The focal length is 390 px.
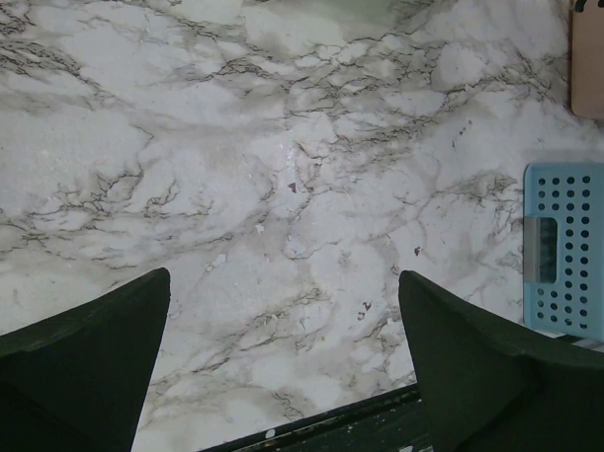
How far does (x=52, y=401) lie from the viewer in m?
0.078

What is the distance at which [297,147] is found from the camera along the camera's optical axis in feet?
1.097

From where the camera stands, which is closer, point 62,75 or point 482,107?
point 62,75

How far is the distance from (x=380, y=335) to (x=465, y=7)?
35.7 centimetres

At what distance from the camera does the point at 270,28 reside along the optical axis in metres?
0.320

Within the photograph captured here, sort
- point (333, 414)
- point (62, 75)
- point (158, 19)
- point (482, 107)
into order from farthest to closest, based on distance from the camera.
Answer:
point (482, 107)
point (333, 414)
point (158, 19)
point (62, 75)

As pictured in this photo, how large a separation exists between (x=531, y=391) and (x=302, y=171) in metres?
0.286

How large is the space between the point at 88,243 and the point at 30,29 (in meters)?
0.144

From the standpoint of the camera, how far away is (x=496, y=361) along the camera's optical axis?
75 millimetres

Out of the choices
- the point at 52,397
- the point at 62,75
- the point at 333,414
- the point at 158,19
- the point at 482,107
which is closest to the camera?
the point at 52,397

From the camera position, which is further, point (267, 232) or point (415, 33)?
point (415, 33)

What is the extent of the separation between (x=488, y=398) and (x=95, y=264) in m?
0.266

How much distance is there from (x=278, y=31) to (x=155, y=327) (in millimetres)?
276

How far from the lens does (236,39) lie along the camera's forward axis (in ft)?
1.011

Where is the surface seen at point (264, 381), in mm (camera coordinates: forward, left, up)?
(330, 32, -134)

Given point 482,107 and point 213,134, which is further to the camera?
point 482,107

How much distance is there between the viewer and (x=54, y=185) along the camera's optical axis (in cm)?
25.8

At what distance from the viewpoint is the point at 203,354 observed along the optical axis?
0.307m

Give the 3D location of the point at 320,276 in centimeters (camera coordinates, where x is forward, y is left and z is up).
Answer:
(35.0, -1.7, -4.6)

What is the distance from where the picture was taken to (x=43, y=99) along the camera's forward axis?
25.3 centimetres

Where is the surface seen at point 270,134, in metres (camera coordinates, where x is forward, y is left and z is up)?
(0.323, 0.026, 0.076)

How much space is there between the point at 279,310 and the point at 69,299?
0.159 metres

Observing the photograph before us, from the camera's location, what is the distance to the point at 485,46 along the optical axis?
0.428m
